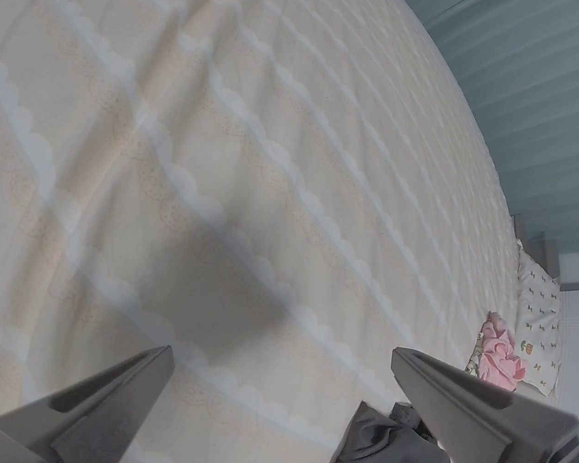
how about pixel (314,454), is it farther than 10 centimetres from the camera yes
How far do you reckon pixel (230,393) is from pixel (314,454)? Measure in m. distance from pixel (230,393) to pixel (314,454) is roughly 0.122 metres
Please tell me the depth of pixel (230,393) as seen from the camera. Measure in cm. From the lens, pixel (230,393) is about 14.4 centimetres away.
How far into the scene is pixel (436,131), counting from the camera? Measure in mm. Pixel (436,131) sits 437 millimetres from the camera.
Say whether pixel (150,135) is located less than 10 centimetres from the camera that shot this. no
